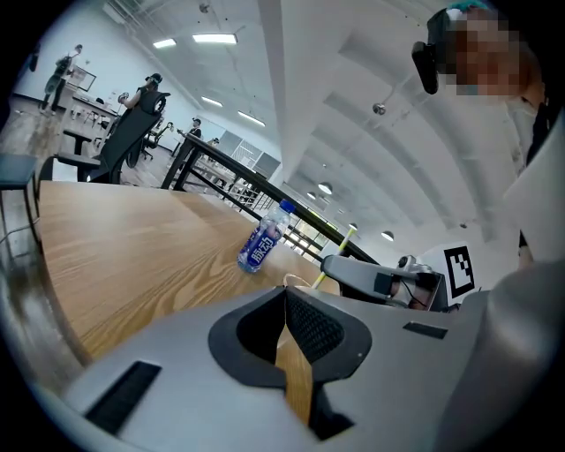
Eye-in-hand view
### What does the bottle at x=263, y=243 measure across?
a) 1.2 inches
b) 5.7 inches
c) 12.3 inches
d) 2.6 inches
d

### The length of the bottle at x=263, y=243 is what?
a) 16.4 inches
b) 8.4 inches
b

